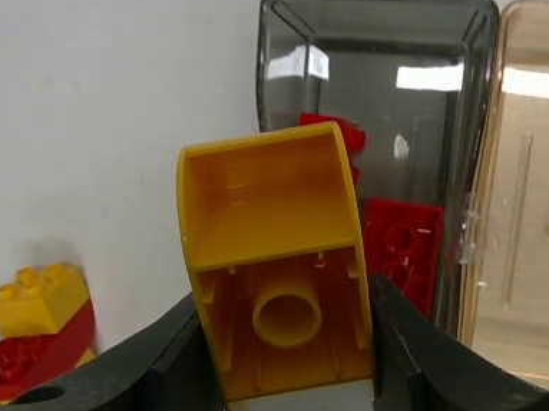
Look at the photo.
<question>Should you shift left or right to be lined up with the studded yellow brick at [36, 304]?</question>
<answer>Left</answer>
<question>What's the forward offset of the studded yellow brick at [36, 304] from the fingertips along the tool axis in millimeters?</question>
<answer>Approximately 53 millimetres</answer>
